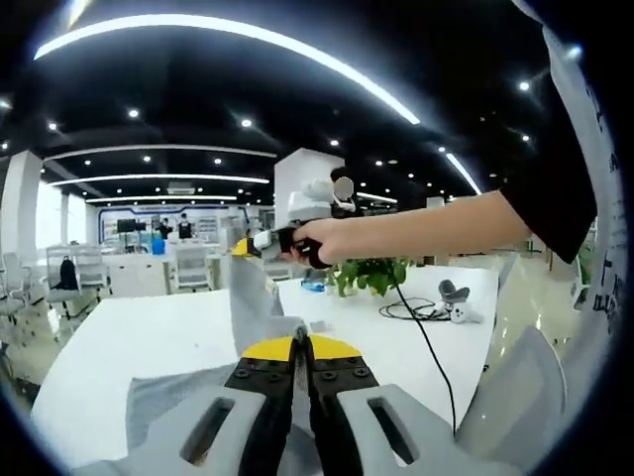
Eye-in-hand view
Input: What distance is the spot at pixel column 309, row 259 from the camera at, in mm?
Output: 309 mm
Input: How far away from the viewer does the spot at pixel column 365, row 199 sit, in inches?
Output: 203 in
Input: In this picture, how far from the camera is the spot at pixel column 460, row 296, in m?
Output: 0.70 m
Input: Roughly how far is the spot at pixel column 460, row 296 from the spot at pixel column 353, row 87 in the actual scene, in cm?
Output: 282 cm
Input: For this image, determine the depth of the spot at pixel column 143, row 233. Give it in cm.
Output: 428 cm
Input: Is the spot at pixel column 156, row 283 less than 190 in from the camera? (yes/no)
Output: Yes
